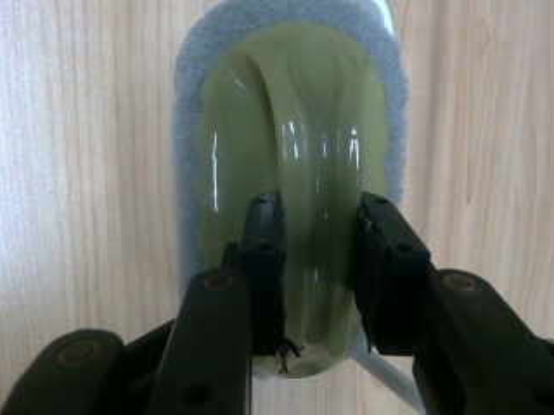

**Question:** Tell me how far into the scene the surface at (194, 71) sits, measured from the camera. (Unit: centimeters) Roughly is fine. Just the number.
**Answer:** 10

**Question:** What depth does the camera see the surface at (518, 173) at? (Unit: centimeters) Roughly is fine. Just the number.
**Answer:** 26

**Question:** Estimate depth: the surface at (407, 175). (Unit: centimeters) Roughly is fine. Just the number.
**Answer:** 22

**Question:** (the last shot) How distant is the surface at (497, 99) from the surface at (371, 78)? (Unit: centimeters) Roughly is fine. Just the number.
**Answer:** 19

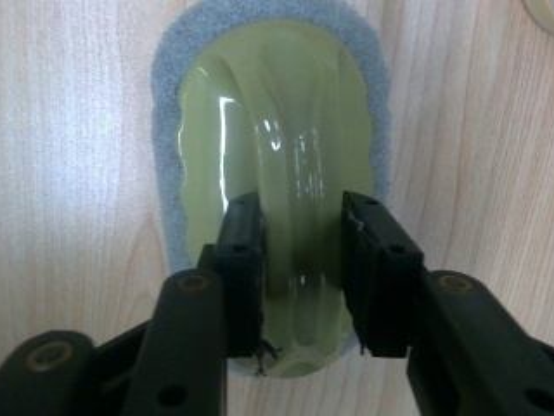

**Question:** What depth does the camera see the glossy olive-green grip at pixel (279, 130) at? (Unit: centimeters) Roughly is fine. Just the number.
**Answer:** 9

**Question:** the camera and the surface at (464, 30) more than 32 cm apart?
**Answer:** no

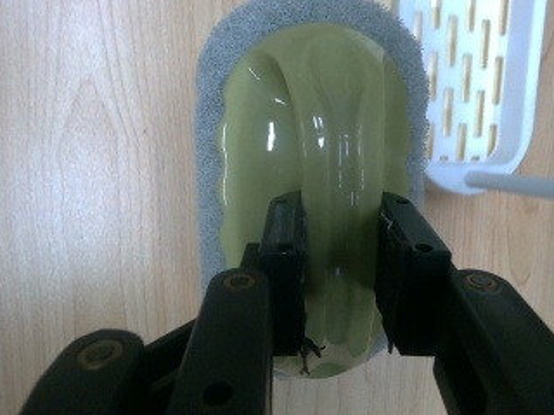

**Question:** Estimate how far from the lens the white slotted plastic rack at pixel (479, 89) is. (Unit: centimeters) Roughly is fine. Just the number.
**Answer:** 17

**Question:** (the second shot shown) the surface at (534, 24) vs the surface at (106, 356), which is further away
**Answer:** surface at (534, 24)

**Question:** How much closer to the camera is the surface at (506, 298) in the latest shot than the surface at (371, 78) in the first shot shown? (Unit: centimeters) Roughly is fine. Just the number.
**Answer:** 3

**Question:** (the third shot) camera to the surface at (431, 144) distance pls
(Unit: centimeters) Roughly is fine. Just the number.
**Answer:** 17

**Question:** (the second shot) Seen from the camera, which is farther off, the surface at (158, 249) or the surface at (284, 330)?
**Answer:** surface at (158, 249)

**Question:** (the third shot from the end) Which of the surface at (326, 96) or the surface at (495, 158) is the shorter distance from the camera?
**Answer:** surface at (326, 96)

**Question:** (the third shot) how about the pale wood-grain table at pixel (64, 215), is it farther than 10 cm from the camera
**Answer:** yes

